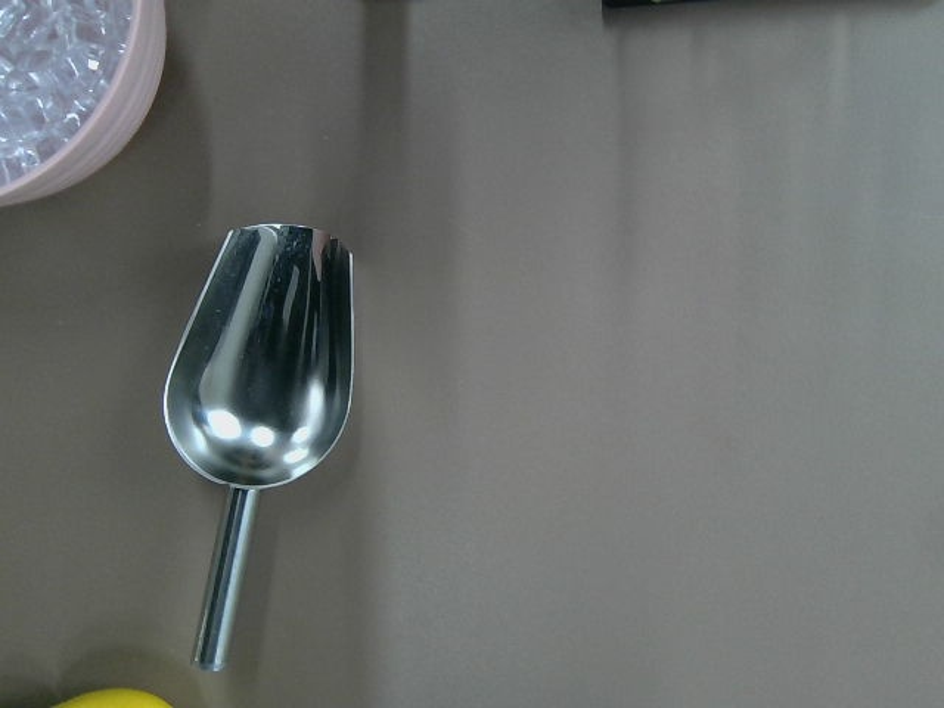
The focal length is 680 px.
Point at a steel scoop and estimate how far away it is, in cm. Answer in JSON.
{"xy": [266, 369], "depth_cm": 36.7}
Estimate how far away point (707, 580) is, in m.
0.406
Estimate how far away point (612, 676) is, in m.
0.408
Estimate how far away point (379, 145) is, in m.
0.395
